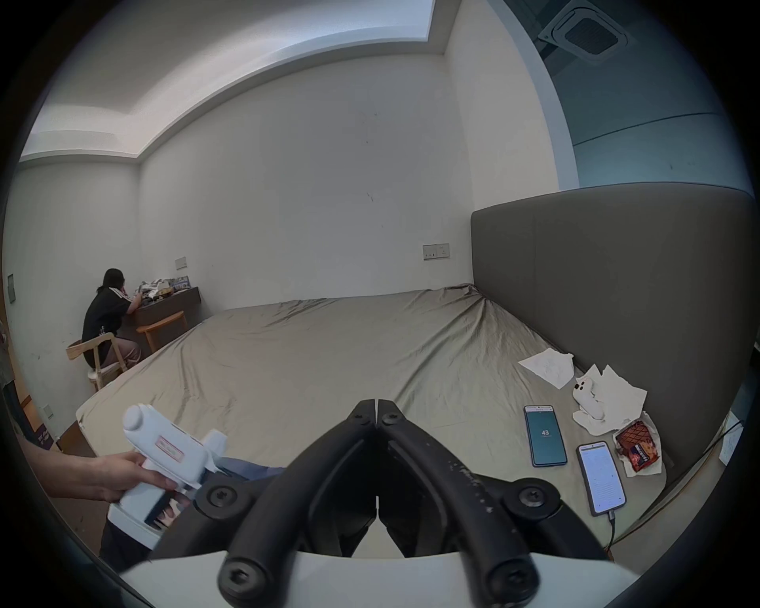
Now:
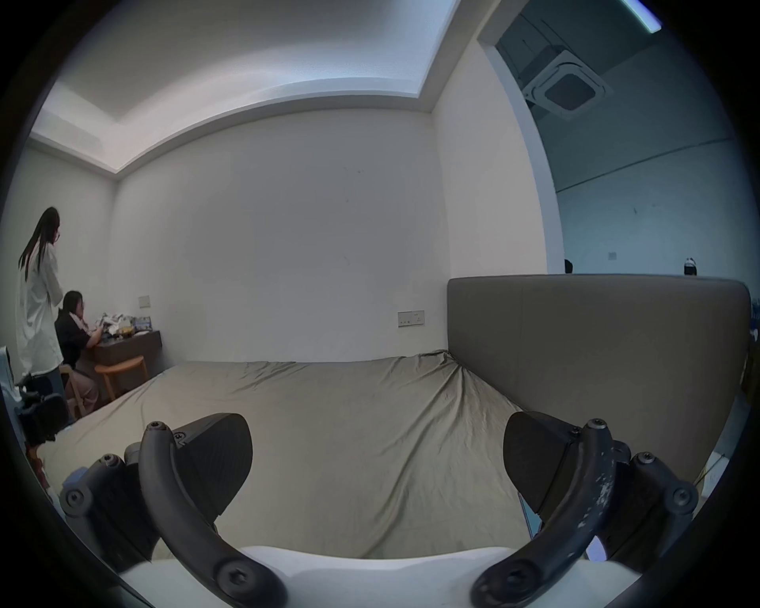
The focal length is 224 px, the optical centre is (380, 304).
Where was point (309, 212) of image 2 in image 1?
[330, 157]
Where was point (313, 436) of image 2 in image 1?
[334, 352]
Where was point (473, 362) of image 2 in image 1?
[496, 293]
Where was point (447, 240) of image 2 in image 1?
[469, 174]
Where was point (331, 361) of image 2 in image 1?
[360, 295]
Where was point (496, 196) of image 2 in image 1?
[508, 124]
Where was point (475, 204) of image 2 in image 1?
[491, 135]
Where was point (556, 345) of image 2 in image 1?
[568, 262]
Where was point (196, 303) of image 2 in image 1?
[231, 254]
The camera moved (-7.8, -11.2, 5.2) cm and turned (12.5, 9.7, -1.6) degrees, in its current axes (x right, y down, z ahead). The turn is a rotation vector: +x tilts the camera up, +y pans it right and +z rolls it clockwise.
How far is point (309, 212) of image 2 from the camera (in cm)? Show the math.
Same point in image 1: (330, 157)
Lens distortion: too large to triangulate
Estimated depth ≈ 131.2 cm
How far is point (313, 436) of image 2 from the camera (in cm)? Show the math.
Same point in image 1: (334, 352)
Lens distortion: too large to triangulate
Estimated depth ≈ 65.2 cm
